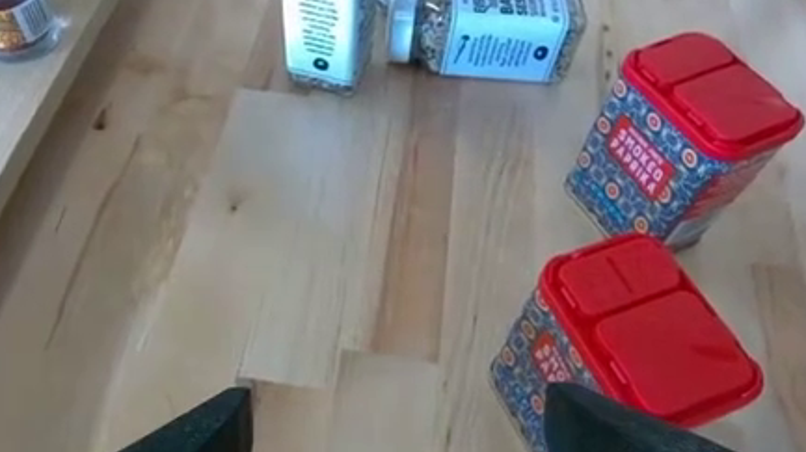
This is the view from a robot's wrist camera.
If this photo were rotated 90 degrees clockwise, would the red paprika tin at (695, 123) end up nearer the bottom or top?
bottom

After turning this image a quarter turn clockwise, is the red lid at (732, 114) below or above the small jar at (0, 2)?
below

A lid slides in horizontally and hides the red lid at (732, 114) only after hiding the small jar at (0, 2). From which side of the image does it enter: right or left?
left

